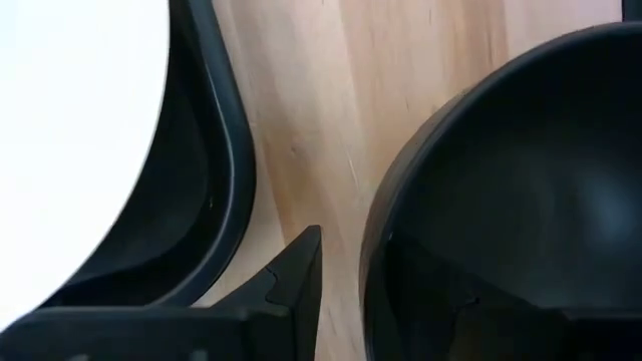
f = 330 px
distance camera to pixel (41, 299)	13.5 centimeters
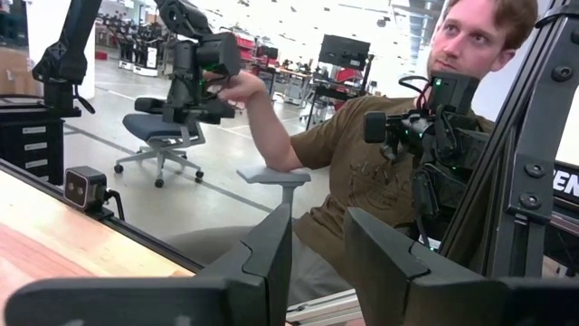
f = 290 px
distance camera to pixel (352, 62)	320.0 centimeters
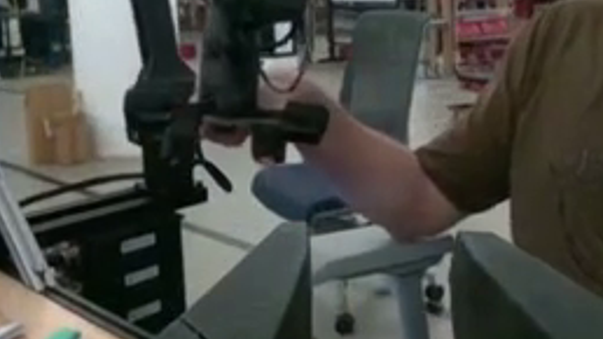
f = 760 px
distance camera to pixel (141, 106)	89.1 centimeters
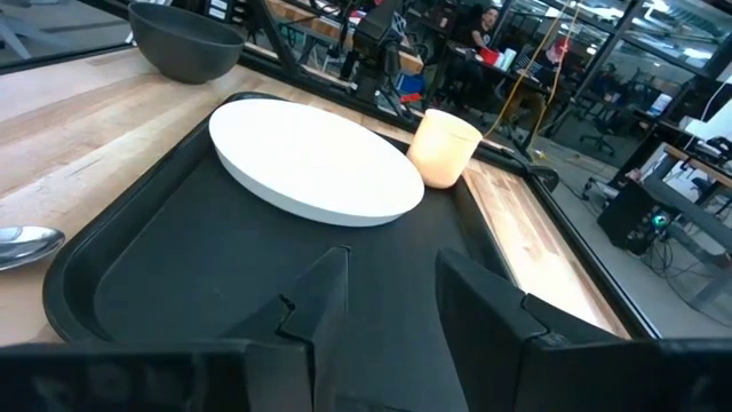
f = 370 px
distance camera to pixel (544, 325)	6.4 centimeters
